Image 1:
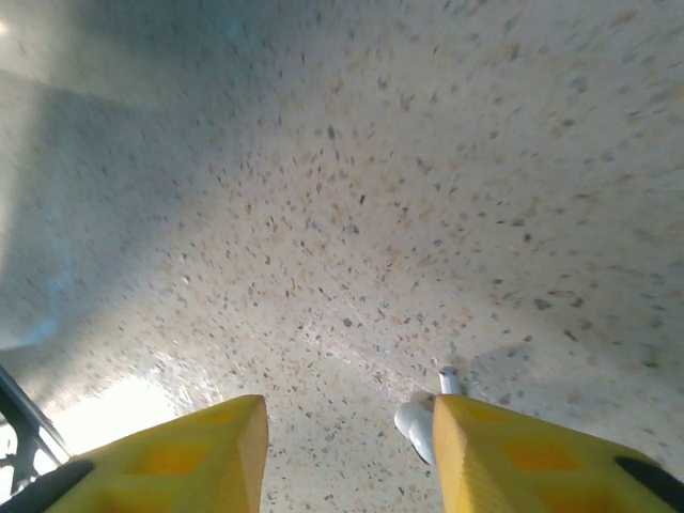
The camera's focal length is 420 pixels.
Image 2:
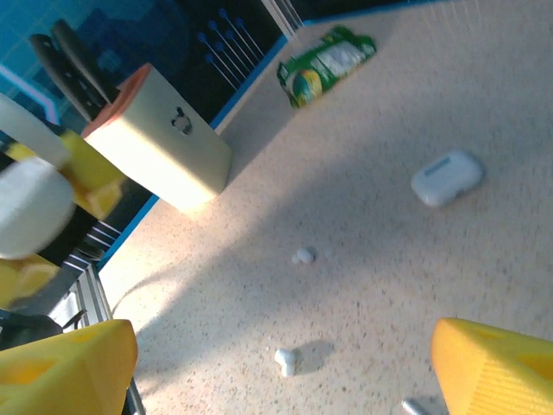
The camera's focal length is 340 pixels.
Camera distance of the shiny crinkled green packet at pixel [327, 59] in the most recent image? approximately 550 millimeters
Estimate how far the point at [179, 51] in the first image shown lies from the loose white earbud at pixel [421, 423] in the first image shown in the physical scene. approximately 200 millimeters
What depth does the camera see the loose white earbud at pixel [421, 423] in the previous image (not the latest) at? approximately 141 millimeters
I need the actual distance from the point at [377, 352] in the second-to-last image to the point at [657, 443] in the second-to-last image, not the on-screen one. approximately 88 millimeters
